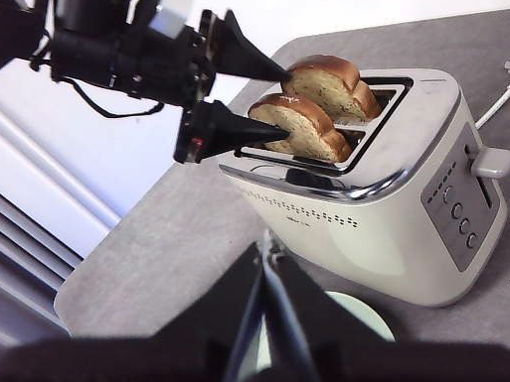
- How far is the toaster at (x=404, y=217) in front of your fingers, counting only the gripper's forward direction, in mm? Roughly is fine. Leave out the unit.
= 206
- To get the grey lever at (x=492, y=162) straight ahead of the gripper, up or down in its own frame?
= down
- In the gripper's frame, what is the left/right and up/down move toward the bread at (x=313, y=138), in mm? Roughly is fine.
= 44 right, then 52 down
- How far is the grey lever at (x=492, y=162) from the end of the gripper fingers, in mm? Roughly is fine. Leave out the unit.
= 306
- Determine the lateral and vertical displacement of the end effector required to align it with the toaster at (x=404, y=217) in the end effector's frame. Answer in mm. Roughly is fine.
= 107 right, then 91 down
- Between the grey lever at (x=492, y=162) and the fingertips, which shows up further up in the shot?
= the grey lever at (x=492, y=162)
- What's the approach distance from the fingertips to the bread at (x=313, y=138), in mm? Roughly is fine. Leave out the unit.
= 286
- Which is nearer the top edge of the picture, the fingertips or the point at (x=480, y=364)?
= the fingertips
